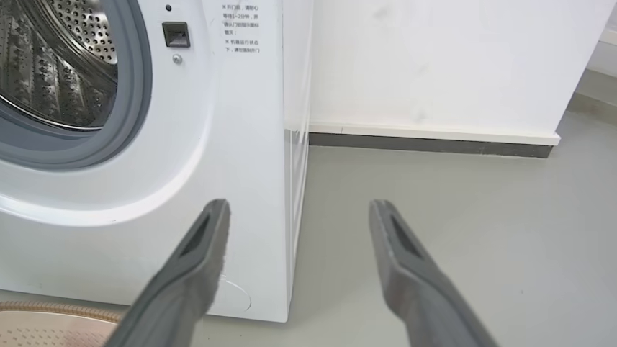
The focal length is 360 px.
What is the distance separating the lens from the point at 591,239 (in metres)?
0.785

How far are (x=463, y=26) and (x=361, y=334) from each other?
710mm

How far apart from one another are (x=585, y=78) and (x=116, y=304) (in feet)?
5.363

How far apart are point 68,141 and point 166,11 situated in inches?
10.27

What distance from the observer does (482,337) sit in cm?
6.9

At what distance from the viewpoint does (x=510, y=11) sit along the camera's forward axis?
815 mm

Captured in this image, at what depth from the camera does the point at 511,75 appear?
89.9cm

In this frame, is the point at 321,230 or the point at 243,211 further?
the point at 321,230

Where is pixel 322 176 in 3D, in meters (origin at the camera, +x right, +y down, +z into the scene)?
(0.036, 0.007, 0.949)

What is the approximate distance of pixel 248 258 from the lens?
483mm

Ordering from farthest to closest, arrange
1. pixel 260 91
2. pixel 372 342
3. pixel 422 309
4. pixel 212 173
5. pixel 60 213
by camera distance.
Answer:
pixel 372 342 > pixel 60 213 > pixel 212 173 > pixel 260 91 > pixel 422 309

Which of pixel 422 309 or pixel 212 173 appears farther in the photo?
pixel 212 173

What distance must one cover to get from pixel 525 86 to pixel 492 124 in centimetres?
11.9

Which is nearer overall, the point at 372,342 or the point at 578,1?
the point at 372,342

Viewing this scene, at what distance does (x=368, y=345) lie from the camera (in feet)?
1.911

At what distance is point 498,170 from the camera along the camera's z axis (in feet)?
3.213

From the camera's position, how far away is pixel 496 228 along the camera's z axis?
2.651ft

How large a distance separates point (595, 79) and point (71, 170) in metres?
1.653

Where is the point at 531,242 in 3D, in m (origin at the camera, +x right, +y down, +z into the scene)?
(0.480, 0.150, 0.774)

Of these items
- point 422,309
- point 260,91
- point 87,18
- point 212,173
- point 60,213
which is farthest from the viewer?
point 87,18

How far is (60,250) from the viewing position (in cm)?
50.7

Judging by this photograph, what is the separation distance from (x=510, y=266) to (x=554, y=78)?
1.630ft

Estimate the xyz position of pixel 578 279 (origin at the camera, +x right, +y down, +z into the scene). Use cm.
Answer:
(52.8, 20.8, 69.6)
